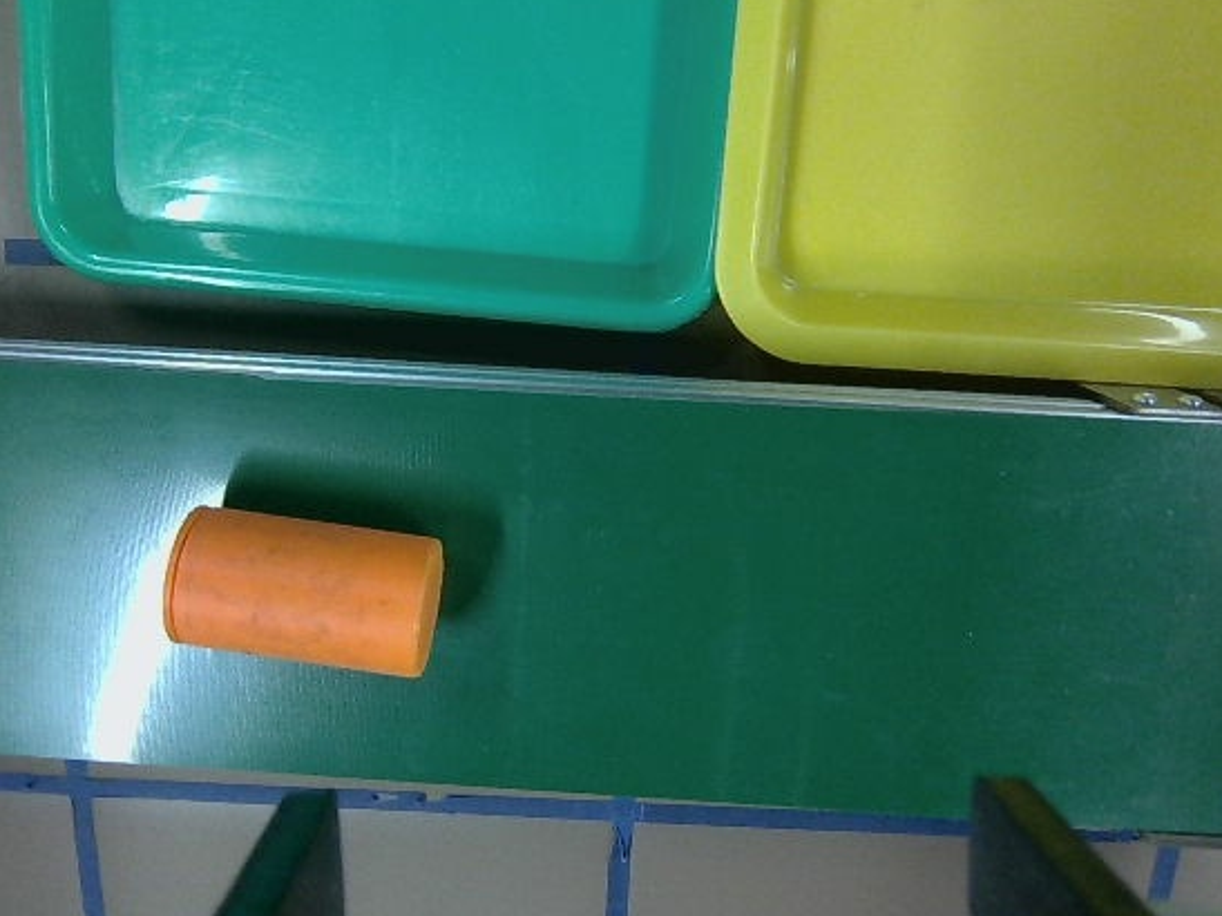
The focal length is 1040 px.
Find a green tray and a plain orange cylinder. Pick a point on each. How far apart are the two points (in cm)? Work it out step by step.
Green tray: pixel (445, 103), depth ≈ 37.7 cm
Plain orange cylinder: pixel (311, 590), depth ≈ 32.1 cm
Offset in the image plane ≈ 17.2 cm
Depth offset = 37.7 - 32.1 = 5.6 cm
Total distance = sqrt(offset in the image plane^2 + depth offset^2) = sqrt(17.2^2 + 5.6^2) = 18.1 cm
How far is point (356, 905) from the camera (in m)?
0.477
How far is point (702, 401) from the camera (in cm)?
33.2
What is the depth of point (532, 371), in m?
0.347
